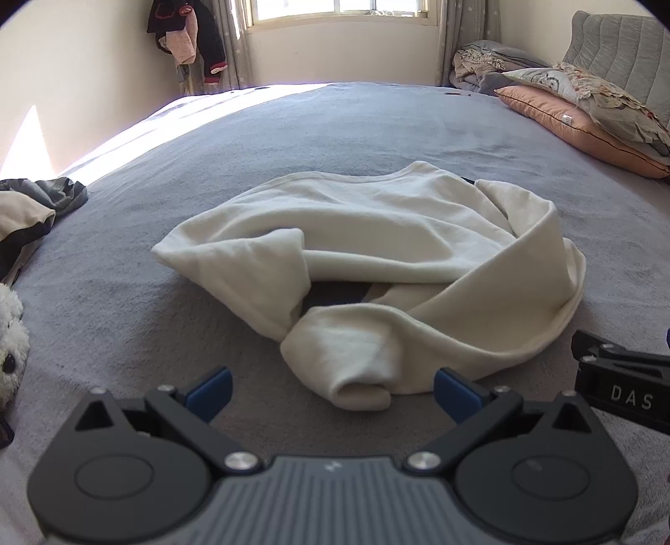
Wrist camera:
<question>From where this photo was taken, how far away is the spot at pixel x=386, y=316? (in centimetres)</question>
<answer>17.5 centimetres</answer>
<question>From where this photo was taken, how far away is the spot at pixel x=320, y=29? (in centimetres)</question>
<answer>172.8 centimetres</answer>
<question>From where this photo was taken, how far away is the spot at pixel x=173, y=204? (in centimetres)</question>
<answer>38.2 centimetres</answer>
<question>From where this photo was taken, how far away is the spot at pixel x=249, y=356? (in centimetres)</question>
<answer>20.5 centimetres</answer>
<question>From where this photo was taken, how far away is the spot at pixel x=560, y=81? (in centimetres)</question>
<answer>55.1 centimetres</answer>
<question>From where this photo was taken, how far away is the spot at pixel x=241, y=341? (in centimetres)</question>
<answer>21.4 centimetres</answer>
